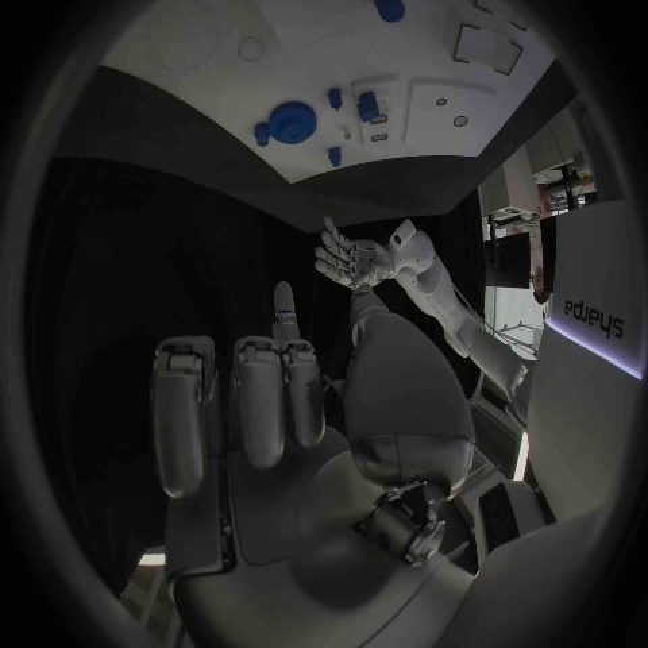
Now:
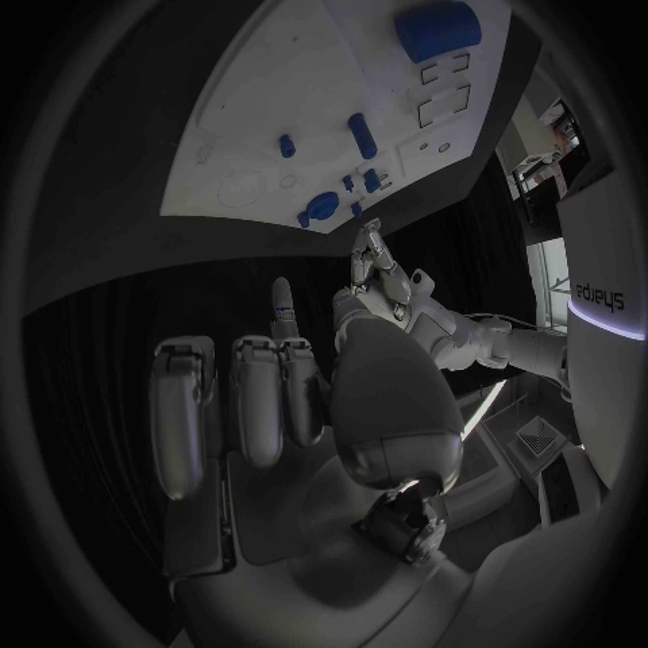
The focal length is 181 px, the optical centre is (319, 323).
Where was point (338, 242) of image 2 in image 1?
[301, 205]
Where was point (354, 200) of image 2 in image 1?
[335, 141]
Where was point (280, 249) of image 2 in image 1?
[226, 181]
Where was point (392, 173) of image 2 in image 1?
[392, 120]
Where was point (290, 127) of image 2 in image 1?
out of view
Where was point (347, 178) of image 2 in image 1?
[335, 93]
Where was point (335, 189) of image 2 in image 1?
[314, 105]
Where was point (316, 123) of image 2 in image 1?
out of view
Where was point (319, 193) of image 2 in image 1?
[291, 99]
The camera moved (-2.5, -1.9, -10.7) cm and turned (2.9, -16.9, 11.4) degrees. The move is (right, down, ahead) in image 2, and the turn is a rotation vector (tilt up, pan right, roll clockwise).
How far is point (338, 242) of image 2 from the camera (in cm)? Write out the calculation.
Same point in image 1: (301, 205)
Lens distortion: too large to triangulate
Estimated depth: about 57.6 cm
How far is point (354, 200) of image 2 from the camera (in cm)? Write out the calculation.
Same point in image 1: (335, 141)
Lens distortion: too large to triangulate
Estimated depth: about 33.5 cm
